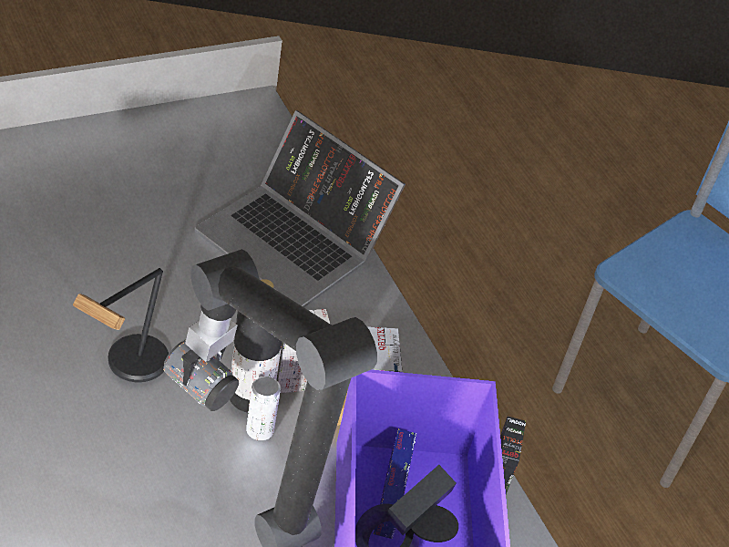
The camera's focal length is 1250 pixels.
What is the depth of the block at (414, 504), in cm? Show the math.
Real size ≈ 12.2 cm
Edges: (393, 524), (447, 475)
Apparent size = √((447 - 393)² + (524 - 475)²) = 73 px
Distance = focal length × real size / apparent size = 1250 × 12.2 / 73 = 208.9 cm
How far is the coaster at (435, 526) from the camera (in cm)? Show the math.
Real size ≈ 6.0 cm
Edges: (425, 515), (448, 540)
Apparent size = √((448 - 425)² + (540 - 515)²) = 34 px
Distance = focal length × real size / apparent size = 1250 × 6.0 / 34 = 220.6 cm
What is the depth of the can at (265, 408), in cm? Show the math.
Real size ≈ 5.2 cm
Edges: (248, 406), (276, 410)
Apparent size = √((276 - 248)² + (410 - 406)²) = 28 px
Distance = focal length × real size / apparent size = 1250 × 5.2 / 28 = 232.1 cm
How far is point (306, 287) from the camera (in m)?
2.641
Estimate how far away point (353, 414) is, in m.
2.158
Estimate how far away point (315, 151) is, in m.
2.758
